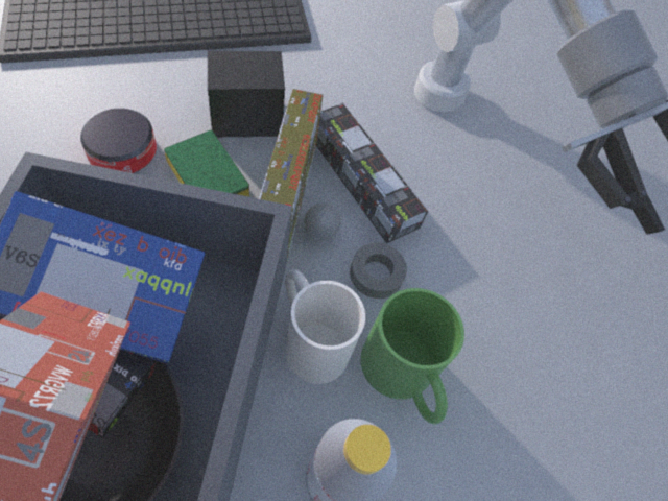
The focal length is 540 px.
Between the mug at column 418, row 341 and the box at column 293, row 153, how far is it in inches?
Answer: 9.3 inches
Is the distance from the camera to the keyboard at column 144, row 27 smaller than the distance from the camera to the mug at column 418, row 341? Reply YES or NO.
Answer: NO
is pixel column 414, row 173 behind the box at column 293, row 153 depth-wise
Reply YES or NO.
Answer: YES
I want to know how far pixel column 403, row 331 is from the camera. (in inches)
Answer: 22.7 inches
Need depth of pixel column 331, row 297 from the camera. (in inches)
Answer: 20.1 inches
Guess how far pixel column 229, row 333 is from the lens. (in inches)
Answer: 21.7 inches
